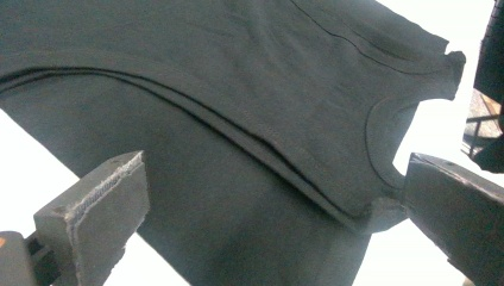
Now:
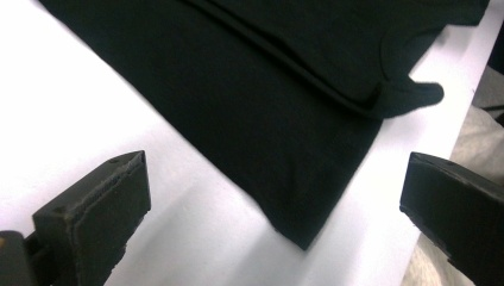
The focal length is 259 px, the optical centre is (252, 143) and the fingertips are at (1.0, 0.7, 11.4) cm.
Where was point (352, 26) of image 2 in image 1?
[337, 110]
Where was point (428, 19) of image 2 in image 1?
[409, 96]
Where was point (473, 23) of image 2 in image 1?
[450, 98]
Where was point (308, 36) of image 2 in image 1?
[296, 129]
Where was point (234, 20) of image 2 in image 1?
[221, 121]
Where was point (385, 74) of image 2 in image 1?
[373, 165]
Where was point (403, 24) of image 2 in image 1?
[387, 103]
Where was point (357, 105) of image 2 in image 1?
[348, 217]
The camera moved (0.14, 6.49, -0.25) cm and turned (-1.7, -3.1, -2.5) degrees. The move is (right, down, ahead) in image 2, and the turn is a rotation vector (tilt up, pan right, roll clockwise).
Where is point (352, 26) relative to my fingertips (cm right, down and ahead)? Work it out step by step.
Match in image 1: (337, 110)
Lens distortion: small
With the camera's turn undone = (337, 110) rotated by (1.7, 3.1, 2.5) degrees = (355, 106)
Shift in y = 106 - 26 = 80 px
Pixels from centre = 106 - 143 = -37 px
Depth = (focal length × move down - pixels from centre × move ahead) / shift = (259 × 6.49 - (-37) × (-0.25)) / 80 = (1680.91 - 9.25) / 80 = 1671.66 / 80 = 20.9 cm
Right of the camera = (x - centre x) × depth / focal length = (352 - 252) × 20.9 / 259 = 8.1 cm
Down from the camera = (y - centre y) × depth / focal length = (26 - 143) × 20.9 / 259 = -9.4 cm
Offset = (right, down, depth) - fingertips = (8.1, -9.4, 20.9) - (1.0, 0.7, 11.4) = (7.1, -10.1, 9.5) cm
Between the fingers? no
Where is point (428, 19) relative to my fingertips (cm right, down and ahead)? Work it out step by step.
Match in image 1: (409, 96)
Lens distortion: small
With the camera's turn undone = (409, 96) rotated by (1.7, 3.1, 2.5) degrees = (432, 94)
Shift in y = 94 - 19 = 75 px
Pixels from centre = 94 - 143 = -49 px
Depth = (focal length × move down - pixels from centre × move ahead) / shift = (259 × 6.49 - (-49) × (-0.25)) / 75 = (1680.91 - 12.25) / 75 = 1668.66 / 75 = 22.2 cm
Right of the camera ≈ 15.3 cm
Down from the camera ≈ -10.8 cm
Offset = (right, down, depth) - fingertips = (15.3, -10.8, 22.2) - (1.0, 0.7, 11.4) = (14.3, -11.5, 10.8) cm
Between the fingers? no
